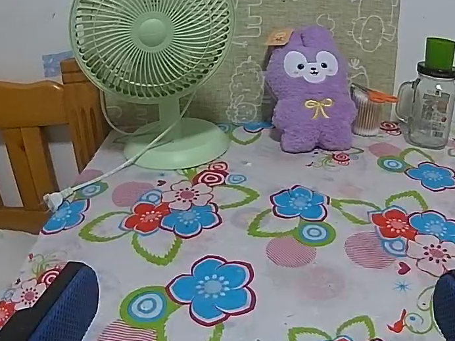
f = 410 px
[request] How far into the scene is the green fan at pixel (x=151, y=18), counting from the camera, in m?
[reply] I'd say 0.461 m.
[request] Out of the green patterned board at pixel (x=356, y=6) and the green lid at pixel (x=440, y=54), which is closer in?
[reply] The green lid is closer to the camera.
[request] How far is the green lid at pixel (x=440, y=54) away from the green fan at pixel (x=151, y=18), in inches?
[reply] About 17.7 in apart.
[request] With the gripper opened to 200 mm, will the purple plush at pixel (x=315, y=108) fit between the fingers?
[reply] Yes
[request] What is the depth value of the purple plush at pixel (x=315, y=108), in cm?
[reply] It's about 63.0 cm away.
